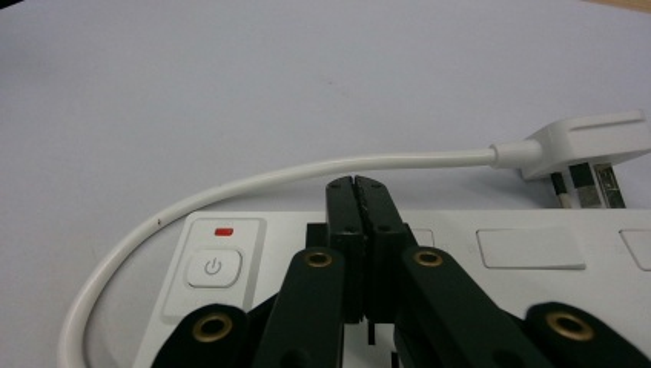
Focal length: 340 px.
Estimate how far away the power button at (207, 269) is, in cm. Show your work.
True span: about 1.8 cm
Edge pixels: (188, 269), (238, 269)
Span in pixels = 238 - 188 = 50 px
Depth = focal length * true span / span in pixels = 340 * 1.8 / 50 = 12.2 cm
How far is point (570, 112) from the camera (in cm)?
17.4
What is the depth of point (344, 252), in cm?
7.5
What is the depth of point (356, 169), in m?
0.14
